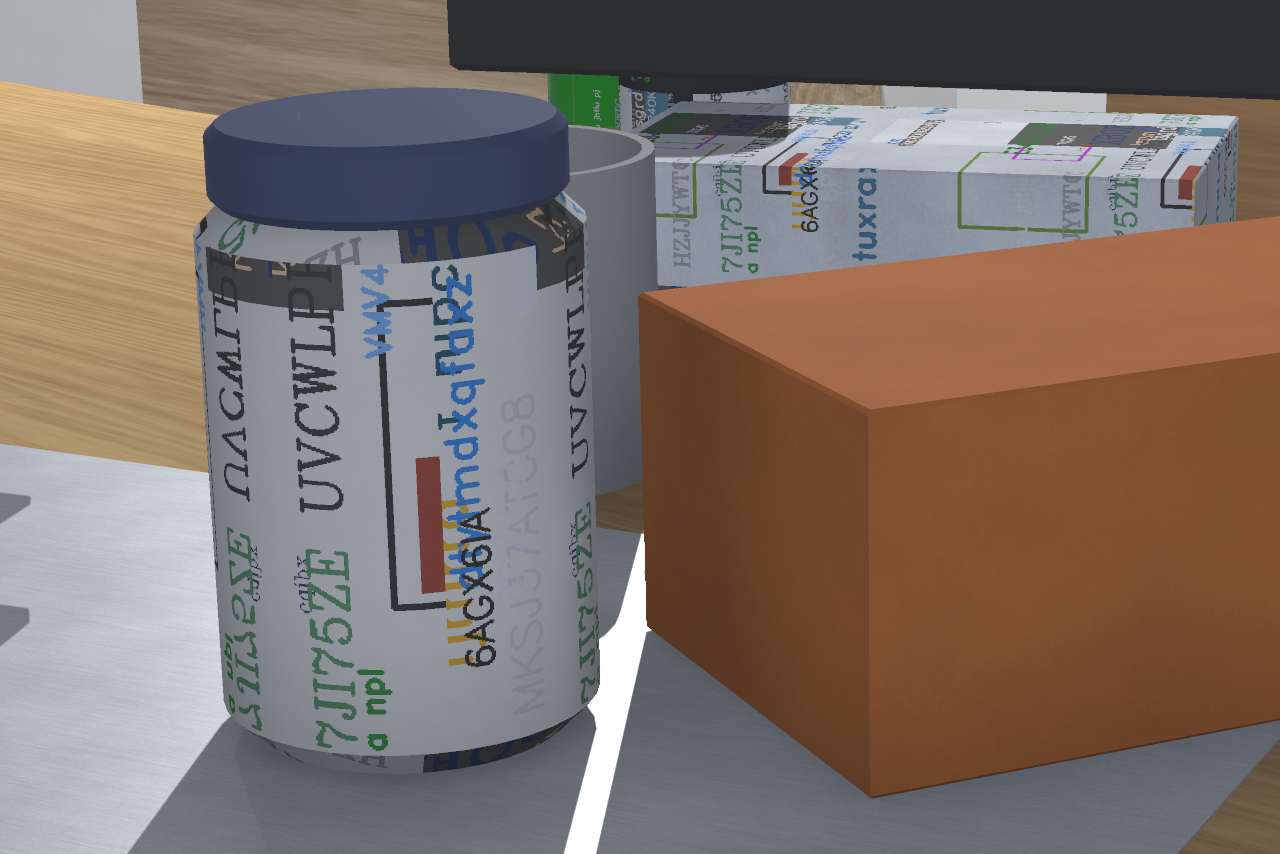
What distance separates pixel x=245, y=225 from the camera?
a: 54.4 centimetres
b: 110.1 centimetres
a
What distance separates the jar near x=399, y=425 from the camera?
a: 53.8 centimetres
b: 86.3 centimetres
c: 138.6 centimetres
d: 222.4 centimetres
a
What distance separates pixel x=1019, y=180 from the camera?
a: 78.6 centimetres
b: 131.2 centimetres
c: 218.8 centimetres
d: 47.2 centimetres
a
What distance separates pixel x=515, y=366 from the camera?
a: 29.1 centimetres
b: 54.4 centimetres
b
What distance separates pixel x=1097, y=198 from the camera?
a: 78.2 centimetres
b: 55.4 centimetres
a
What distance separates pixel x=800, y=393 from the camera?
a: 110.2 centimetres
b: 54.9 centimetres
b
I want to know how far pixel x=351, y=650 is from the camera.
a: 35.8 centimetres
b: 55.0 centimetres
b
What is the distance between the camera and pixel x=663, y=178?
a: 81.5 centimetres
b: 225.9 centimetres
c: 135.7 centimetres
a
